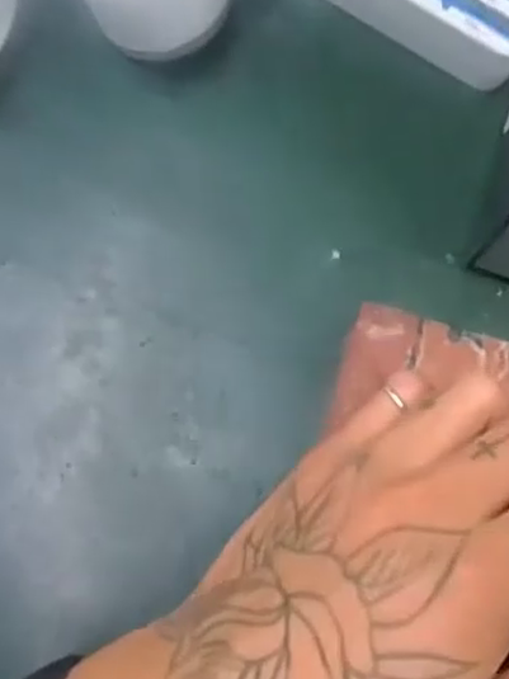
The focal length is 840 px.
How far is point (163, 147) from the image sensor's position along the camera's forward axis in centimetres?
35.3

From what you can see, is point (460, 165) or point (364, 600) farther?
point (460, 165)

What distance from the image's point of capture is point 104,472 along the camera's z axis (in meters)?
0.324

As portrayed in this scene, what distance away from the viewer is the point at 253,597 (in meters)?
0.242

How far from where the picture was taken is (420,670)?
0.214 meters

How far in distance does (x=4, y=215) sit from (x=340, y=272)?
0.140 meters

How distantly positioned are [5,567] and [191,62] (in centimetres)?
21.7

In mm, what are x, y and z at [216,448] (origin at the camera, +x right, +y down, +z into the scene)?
(-14, 41, 328)

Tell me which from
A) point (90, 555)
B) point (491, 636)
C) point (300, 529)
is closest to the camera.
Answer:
point (491, 636)

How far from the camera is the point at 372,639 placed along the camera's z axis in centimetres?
22.0

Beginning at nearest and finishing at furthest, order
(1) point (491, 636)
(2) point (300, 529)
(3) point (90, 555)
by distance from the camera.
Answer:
(1) point (491, 636), (2) point (300, 529), (3) point (90, 555)

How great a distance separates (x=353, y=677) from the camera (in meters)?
0.219

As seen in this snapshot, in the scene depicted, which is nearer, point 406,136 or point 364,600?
point 364,600

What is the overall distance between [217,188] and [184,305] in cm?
5.2

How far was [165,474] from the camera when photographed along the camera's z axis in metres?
0.324

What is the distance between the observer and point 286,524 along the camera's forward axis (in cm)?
25.4

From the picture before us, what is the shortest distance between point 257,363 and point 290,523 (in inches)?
3.70

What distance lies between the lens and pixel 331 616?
22.6 cm

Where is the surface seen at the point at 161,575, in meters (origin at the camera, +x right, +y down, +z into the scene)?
(-0.034, 0.086, 0.318)

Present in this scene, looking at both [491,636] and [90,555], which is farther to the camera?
[90,555]

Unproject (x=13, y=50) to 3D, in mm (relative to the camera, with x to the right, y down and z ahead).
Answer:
(-104, -125, 356)

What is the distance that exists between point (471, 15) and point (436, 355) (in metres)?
0.139

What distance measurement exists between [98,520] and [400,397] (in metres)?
0.126
